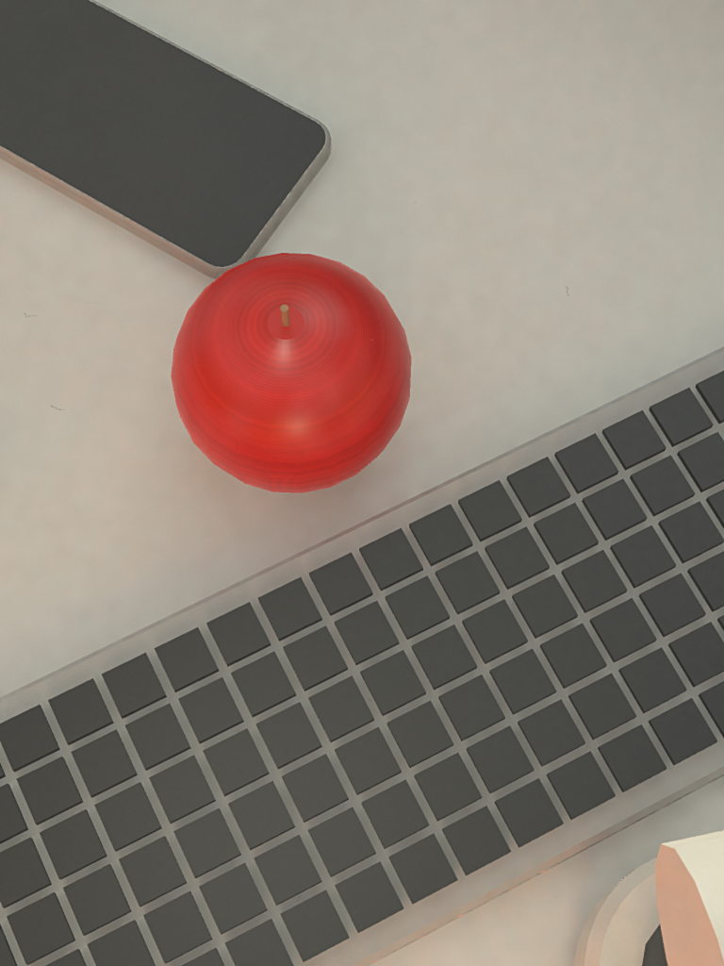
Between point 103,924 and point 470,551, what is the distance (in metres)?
0.169

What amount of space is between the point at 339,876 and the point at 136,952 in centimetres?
6.7

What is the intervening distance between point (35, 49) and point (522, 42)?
19.2 centimetres

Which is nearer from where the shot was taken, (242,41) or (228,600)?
(228,600)

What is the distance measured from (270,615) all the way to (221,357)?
88mm

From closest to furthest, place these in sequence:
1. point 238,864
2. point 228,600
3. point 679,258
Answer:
point 238,864
point 228,600
point 679,258

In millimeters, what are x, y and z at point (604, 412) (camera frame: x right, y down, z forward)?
(85, -25, 535)

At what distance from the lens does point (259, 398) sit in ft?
1.571

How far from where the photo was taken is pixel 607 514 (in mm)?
518

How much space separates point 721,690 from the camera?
49.7cm

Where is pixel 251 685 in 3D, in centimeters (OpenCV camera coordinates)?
(-3.6, 6.6, 49.9)

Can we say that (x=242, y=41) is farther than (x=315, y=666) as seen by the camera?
Yes

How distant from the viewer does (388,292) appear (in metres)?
0.568

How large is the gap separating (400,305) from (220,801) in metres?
0.195

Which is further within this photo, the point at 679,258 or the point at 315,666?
the point at 679,258

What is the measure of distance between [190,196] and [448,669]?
20.6 centimetres

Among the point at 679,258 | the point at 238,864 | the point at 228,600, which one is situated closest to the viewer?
the point at 238,864

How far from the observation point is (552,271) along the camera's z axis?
571 millimetres

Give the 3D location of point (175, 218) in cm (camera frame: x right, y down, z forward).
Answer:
(-7.0, -9.9, 57.1)

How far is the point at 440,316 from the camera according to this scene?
0.565 meters

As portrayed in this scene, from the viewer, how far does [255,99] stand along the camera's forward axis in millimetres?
589

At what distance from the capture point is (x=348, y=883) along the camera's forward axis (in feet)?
1.561

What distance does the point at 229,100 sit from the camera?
58.9 cm
